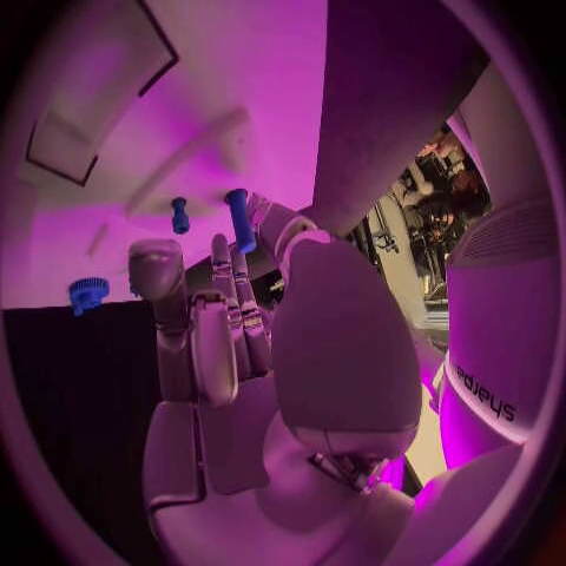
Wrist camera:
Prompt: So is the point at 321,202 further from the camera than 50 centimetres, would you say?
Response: No.

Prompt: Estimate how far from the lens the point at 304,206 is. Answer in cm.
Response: 23.0

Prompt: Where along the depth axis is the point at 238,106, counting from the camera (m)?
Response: 0.066

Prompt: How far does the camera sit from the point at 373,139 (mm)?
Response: 133

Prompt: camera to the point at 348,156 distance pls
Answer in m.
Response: 0.151

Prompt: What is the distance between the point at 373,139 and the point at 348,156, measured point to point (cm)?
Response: 3.4

